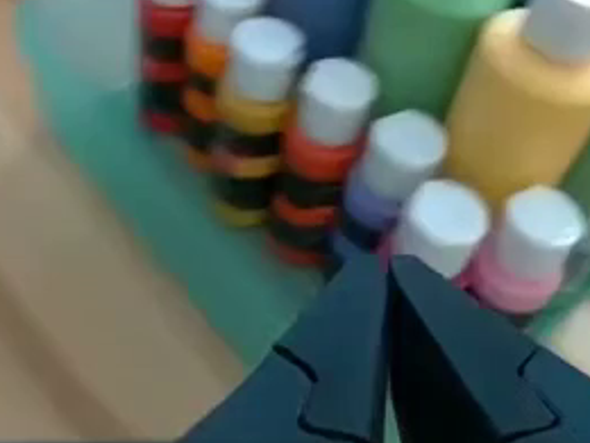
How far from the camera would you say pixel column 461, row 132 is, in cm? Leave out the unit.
25.6

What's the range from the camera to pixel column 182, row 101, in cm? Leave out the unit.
34.7

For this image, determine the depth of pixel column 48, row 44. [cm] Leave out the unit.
31.8

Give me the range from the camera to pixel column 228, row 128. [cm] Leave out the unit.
29.9

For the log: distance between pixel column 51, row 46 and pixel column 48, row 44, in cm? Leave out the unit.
0.7

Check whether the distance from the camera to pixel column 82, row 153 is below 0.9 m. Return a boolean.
true

